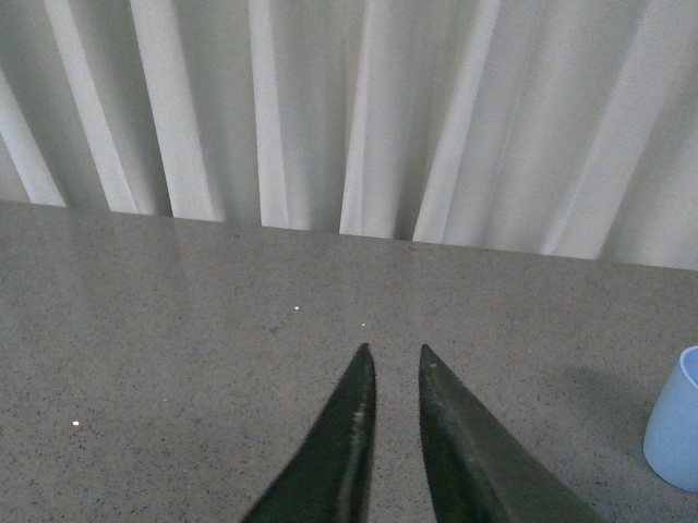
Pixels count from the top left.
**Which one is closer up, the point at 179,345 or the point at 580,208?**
The point at 179,345.

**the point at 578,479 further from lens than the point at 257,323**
No.

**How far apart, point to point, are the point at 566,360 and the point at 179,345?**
~0.421 metres.

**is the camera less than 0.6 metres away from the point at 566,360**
Yes.

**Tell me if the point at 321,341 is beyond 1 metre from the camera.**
No.

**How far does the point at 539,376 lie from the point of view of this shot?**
~0.447 metres.

